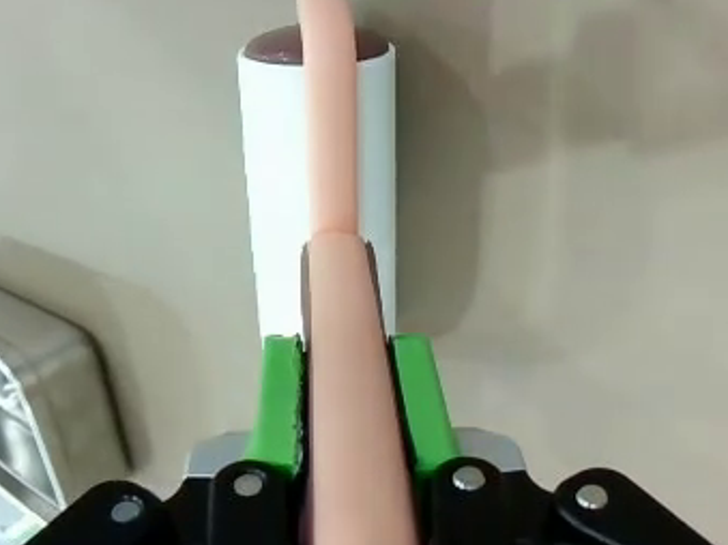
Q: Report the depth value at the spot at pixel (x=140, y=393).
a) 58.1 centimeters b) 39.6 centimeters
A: b) 39.6 centimeters
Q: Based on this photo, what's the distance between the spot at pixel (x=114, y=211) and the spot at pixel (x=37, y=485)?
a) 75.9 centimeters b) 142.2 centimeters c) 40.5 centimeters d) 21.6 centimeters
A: d) 21.6 centimeters
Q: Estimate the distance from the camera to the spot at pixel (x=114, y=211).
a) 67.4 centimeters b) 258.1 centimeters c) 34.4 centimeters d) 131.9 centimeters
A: c) 34.4 centimeters
